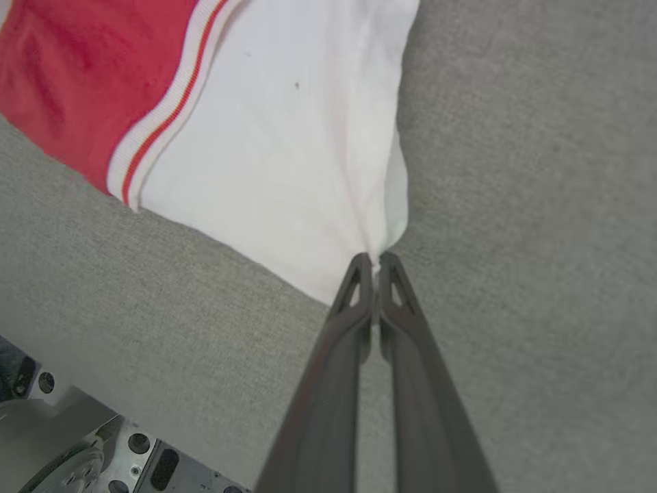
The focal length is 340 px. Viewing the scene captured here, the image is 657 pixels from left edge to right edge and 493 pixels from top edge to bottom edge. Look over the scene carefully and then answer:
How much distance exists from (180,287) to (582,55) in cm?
20.8

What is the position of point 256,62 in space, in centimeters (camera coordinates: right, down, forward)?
(-3.1, -7.9, 14.7)

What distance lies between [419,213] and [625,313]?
4.00 inches

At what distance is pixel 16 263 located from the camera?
0.614ft

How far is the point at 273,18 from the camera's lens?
14.2 cm

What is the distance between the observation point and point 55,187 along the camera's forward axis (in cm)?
17.4

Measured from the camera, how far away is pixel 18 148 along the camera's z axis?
17.7cm

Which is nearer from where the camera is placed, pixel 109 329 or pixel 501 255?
pixel 501 255

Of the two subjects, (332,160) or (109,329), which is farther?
(109,329)

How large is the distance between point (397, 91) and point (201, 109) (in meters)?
0.087

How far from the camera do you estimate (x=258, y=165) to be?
151mm

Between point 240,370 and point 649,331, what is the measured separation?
0.613ft

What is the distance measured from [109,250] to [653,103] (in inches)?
10.14

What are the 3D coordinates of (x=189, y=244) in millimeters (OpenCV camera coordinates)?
(-64, -1, 164)

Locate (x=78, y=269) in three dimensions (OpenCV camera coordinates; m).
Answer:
(-0.124, 0.011, 0.179)

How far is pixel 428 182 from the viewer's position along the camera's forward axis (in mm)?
139

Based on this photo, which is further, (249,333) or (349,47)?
(249,333)

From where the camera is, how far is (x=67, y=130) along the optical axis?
6.60 inches

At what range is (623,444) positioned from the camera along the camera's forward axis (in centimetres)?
13.2

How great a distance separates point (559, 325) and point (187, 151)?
18.3 centimetres

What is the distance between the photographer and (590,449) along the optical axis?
0.439 feet
